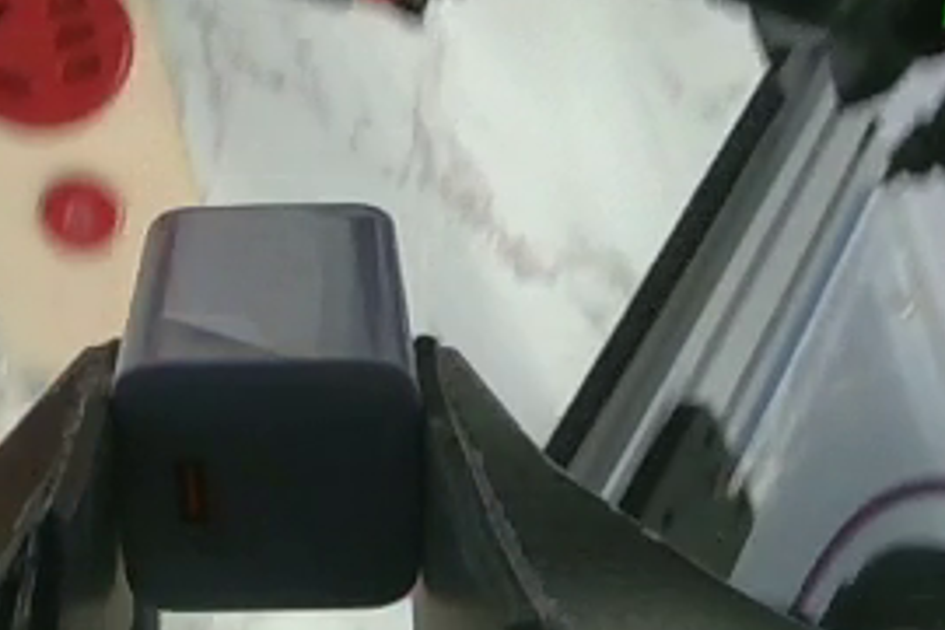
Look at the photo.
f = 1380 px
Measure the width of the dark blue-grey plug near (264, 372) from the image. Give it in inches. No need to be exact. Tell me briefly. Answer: Approximately 1 inch.
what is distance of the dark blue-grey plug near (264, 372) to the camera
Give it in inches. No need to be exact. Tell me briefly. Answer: 5 inches, roughly.
